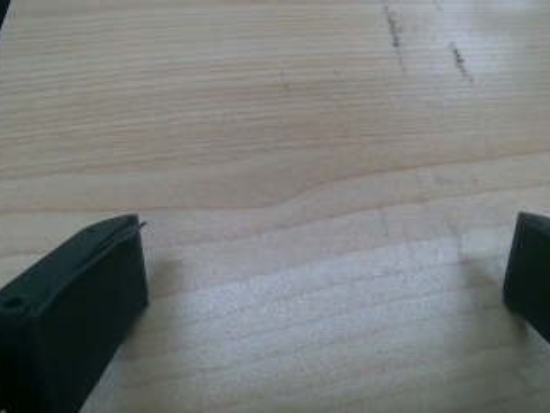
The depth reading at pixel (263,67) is 14cm.
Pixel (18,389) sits 6cm from the camera.
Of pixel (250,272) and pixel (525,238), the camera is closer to pixel (525,238).
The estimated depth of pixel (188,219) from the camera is 12cm.
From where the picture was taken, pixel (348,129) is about 13cm away.
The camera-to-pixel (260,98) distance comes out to 14cm.
